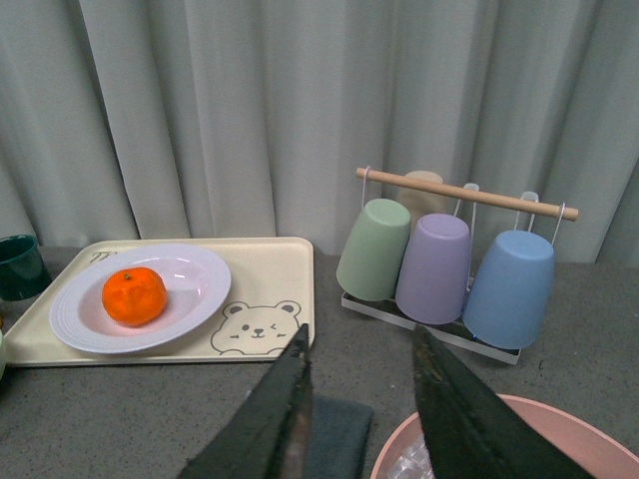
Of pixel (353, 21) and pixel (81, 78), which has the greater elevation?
pixel (353, 21)

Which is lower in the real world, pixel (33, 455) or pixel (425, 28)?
pixel (33, 455)

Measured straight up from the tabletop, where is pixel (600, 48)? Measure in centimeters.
31.7 cm

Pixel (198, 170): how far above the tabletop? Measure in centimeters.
14.3 cm

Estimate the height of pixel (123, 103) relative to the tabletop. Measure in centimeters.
25.2 cm

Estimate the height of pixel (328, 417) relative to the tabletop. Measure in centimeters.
2.1 cm

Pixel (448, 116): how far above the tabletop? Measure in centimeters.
23.4 cm

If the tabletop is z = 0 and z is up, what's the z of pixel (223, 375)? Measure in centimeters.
0.0 cm

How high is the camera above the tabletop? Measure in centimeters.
34.8 cm

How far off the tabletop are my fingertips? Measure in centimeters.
27.9 cm

